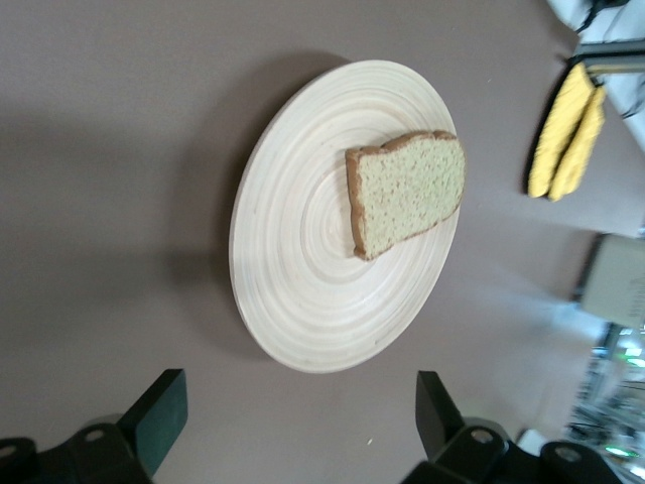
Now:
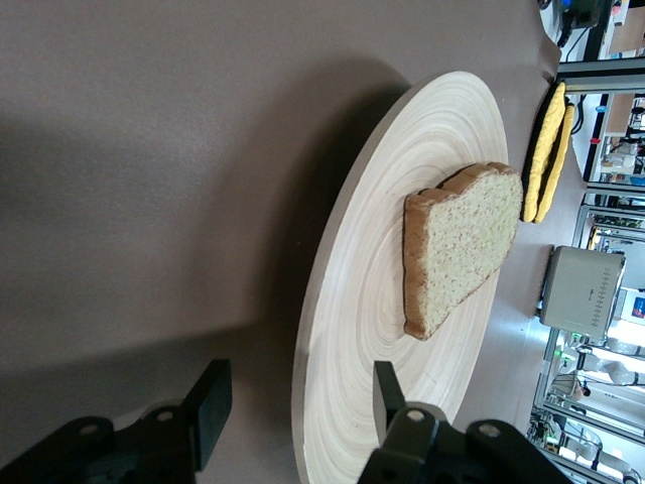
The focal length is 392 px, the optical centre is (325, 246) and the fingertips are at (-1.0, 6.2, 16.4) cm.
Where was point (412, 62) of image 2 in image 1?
[363, 50]
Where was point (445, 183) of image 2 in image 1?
[388, 143]
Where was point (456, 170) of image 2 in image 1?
[400, 134]
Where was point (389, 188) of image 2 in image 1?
[324, 140]
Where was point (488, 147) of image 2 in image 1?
[431, 118]
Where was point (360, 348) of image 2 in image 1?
[305, 254]
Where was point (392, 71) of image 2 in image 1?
[339, 59]
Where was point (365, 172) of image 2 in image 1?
[278, 124]
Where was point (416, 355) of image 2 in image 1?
[368, 276]
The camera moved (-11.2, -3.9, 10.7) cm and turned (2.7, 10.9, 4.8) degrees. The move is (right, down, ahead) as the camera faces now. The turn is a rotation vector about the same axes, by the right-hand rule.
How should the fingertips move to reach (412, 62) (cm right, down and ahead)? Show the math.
Same point in image 1: (363, 50)
Lens distortion: small
Without the rotation = (363, 50) rotated by (-2.7, -10.9, -4.8) degrees = (273, 73)
Disparity in x = 273 - 412 = -139 px
Pixels from centre = 273 - 325 = -52 px
Depth = (focal length * move right - pixels from centre * move ahead) / disparity = (392 * (-11.2) - (-52) * 10.7) / (-139) = (-4390.4 - (-556.4)) / (-139) = -3834 / (-139) = 27.6 cm
Right of the camera ≈ 6.2 cm
Down from the camera ≈ -13.1 cm
Offset = (right, down, depth) - fingertips = (6.2, -13.1, 27.6) - (-1.0, 6.2, 16.4) = (7.2, -19.3, 11.2) cm
Would closing now pinch that exact spot? no
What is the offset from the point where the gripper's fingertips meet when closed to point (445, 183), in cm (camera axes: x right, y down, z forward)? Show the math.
Same point in image 1: (388, 143)
Lens distortion: small
Without the rotation = (388, 143) rotated by (-2.7, -10.9, -4.8) degrees = (305, 162)
Disparity in x = 305 - 445 = -140 px
Pixels from centre = 305 - 325 = -20 px
Depth = (focal length * move right - pixels from centre * move ahead) / disparity = (392 * (-11.2) - (-20) * 10.7) / (-140) = (-4390.4 - (-214)) / (-140) = -4176.4 / (-140) = 29.8 cm
Right of the camera = (x - centre x) * depth / focal length = (445 - 325) * 29.8 / 392 = 9.1 cm
Down from the camera = (y - centre y) * depth / focal length = (183 - 246) * 29.8 / 392 = -4.8 cm
Offset = (right, down, depth) - fingertips = (9.1, -4.8, 29.8) - (-1.0, 6.2, 16.4) = (10.1, -11.0, 13.4) cm
Would closing now pinch that exact spot? no
